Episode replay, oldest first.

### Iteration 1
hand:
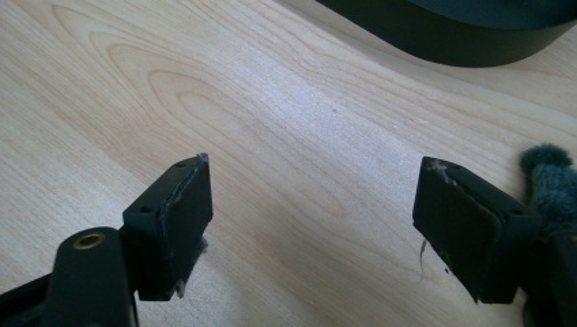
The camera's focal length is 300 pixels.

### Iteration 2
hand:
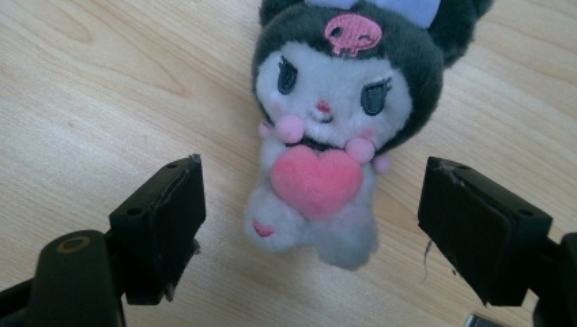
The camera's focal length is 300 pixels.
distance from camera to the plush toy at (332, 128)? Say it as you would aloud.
ten centimetres
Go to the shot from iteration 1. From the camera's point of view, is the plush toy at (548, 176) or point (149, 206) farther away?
the plush toy at (548, 176)
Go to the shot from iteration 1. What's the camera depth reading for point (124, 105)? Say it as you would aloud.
fifteen centimetres
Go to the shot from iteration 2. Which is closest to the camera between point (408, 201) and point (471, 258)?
point (471, 258)
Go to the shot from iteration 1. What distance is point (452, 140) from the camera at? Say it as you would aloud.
fifteen centimetres
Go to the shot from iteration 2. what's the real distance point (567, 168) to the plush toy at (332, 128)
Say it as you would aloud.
fifteen centimetres
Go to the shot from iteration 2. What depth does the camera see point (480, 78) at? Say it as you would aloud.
fifteen centimetres
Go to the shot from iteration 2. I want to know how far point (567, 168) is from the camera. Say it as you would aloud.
sixteen centimetres
